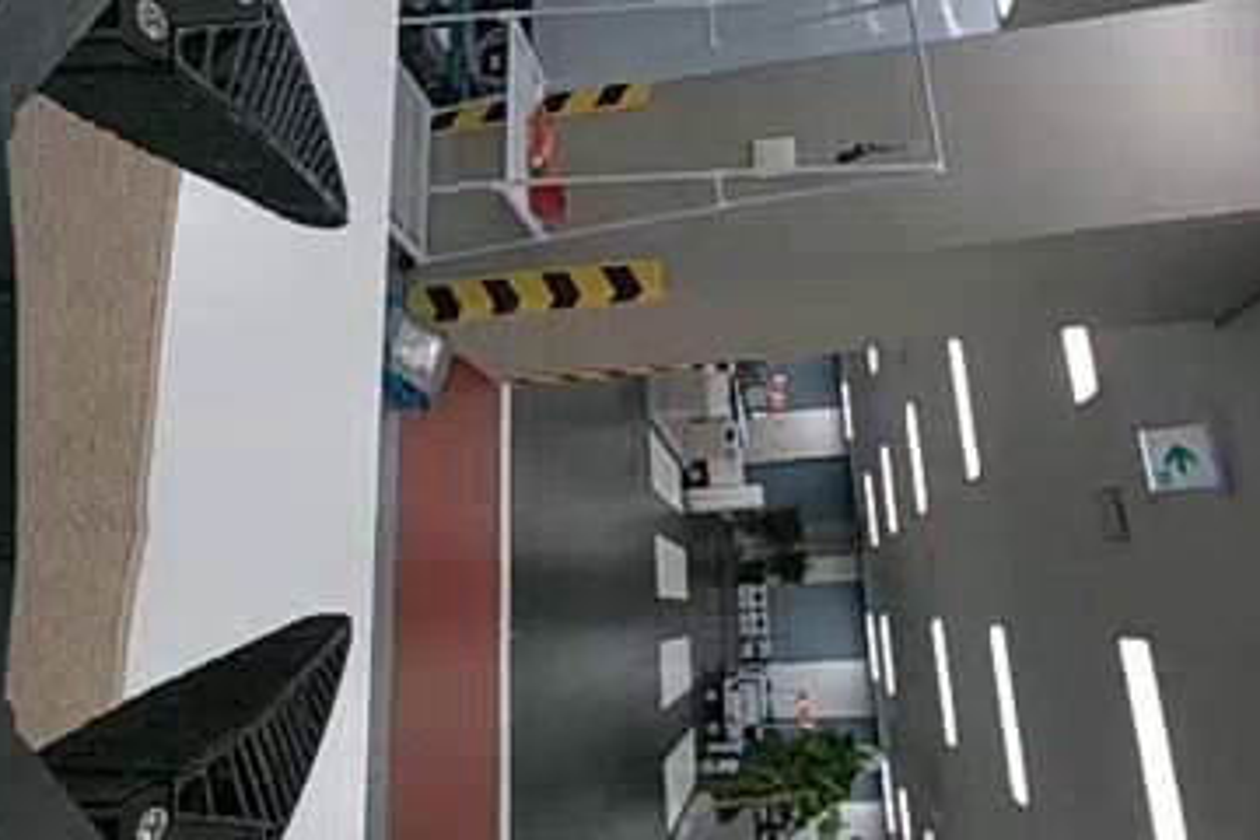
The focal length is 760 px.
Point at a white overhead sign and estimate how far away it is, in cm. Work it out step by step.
Position in the image: (1177, 449)
Edge pixels: (1146, 464), (1215, 455)
Size in the image = sqrt((1215 - 1146)**2 + (464 - 455)**2) = 70 px
Physical size ~ 23.4 cm
Depth = focal length * physical size / size in the image = 760 * 23.4 / 70 = 254.1 cm
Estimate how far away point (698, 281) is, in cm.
221.8
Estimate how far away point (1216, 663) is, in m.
2.902
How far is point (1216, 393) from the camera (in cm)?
275.1
